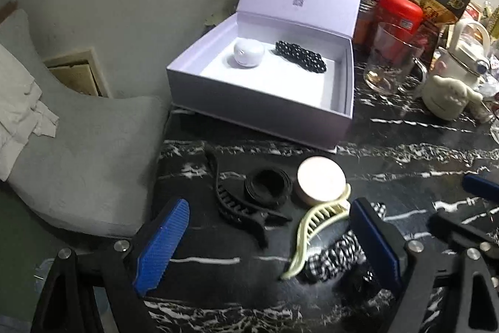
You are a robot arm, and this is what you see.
Input: To bring the camera into contact with one of the white pod or the black-and-white checked scrunchie, which needs more travel?
Output: the white pod
Input: From the camera's perspective, is 'to the left of the white pod' a wrong description of where the black-and-white checked scrunchie is?
Output: yes
Input: Turning the photo upside down by spinning it 180 degrees, on which side would the black-and-white checked scrunchie appear, left or right?
Output: left
